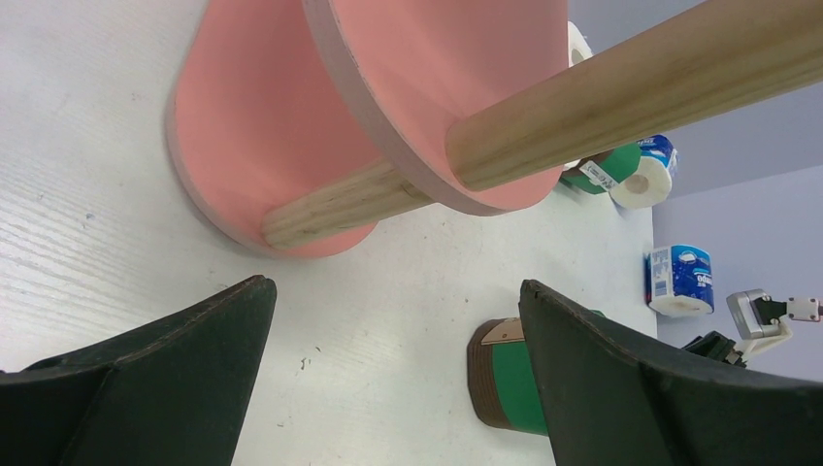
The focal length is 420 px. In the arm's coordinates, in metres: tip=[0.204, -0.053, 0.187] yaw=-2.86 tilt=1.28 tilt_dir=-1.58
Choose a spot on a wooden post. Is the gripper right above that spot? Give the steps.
Wooden post: at (733, 53)
Where the gripper would land: (214, 316)
Offset right in the image ~ 0.019 m
Offset up in the image ~ 0.049 m
Image right, in the arm's axes = (cos(yaw), sin(yaw)) = (cos(-2.86), sin(-2.86)) = (-0.961, -0.278)
Image up, in the arm's axes = (-sin(yaw), cos(yaw)) = (0.278, -0.961)
Move = offset right * image right + offset up * image up = 0.019 * (-0.961, -0.278) + 0.049 * (0.278, -0.961) = (-0.005, -0.052) m
Target = tip + move = (0.204, -0.053) + (-0.005, -0.052) = (0.199, -0.105) m
Distance to move = sqrt((-0.005)**2 + (-0.052)**2) = 0.052 m
Lined up (within 0.02 m)? 0.052 >= 0.02, so no
